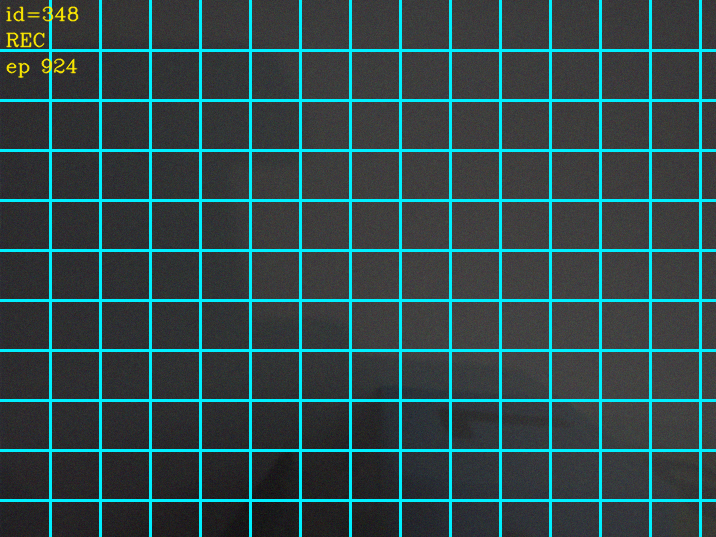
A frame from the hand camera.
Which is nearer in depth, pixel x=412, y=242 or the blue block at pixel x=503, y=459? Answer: the blue block at pixel x=503, y=459
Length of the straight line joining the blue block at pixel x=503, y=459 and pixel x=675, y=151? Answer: approx. 10cm
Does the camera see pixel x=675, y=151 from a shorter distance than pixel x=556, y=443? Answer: nope
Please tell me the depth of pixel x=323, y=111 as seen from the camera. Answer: approx. 13cm
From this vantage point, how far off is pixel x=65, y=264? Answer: approx. 13cm
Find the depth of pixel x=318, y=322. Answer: approx. 14cm
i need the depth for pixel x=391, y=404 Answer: approx. 12cm
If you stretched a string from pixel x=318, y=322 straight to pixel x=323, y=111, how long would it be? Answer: approx. 6cm
